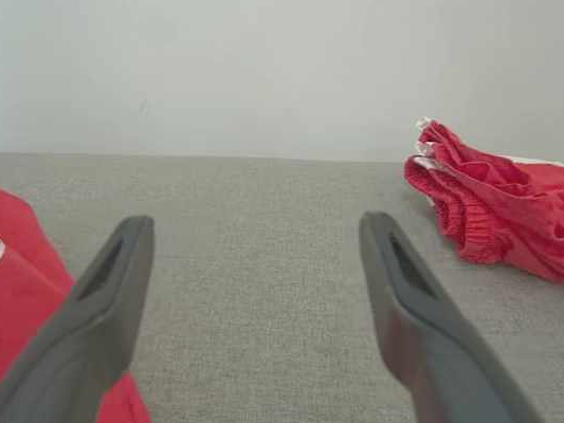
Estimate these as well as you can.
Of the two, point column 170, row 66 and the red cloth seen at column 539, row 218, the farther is point column 170, row 66.
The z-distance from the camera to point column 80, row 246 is 34 centimetres.
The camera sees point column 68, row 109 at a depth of 65 centimetres.
